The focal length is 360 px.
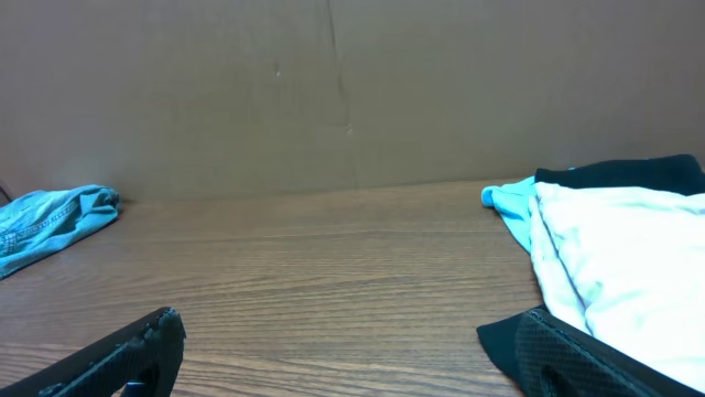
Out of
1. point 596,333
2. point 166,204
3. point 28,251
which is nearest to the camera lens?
point 596,333

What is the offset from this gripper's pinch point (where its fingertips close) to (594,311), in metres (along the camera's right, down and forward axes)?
(0.193, 0.055, 0.183)

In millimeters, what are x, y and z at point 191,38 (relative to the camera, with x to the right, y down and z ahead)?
(-252, -253, 566)

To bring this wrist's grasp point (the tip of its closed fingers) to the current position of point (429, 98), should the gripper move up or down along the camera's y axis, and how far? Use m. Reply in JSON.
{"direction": "up", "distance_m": 0.187}

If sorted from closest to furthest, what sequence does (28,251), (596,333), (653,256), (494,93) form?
(596,333)
(653,256)
(494,93)
(28,251)

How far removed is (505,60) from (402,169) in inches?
8.93

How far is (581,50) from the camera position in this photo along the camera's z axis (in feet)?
1.61

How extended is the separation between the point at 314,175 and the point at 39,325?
0.43 meters

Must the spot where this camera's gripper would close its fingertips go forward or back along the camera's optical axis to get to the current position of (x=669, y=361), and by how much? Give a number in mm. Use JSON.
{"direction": "forward", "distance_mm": 142}

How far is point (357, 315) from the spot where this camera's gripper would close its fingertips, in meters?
0.28

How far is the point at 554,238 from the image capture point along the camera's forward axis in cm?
38.2

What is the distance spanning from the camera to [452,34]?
0.51 m

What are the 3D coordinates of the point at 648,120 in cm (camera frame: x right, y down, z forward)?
(44.0, -11.2, 52.0)

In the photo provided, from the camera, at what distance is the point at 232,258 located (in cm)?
49.8

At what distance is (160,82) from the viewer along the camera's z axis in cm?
61.4

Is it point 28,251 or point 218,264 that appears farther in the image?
point 28,251

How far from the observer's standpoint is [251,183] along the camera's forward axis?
0.69 meters

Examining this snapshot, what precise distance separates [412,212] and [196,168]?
428 mm

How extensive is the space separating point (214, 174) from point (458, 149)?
1.495 feet

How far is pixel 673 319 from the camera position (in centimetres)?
25.7

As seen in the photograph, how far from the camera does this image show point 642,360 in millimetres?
242

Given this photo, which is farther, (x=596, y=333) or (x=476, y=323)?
(x=476, y=323)

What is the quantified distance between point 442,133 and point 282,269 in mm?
329

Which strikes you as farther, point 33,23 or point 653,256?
point 33,23

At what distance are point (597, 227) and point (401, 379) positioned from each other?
252 millimetres

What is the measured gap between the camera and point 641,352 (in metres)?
0.25

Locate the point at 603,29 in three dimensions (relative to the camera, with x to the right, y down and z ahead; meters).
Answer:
(0.340, -0.225, 0.474)
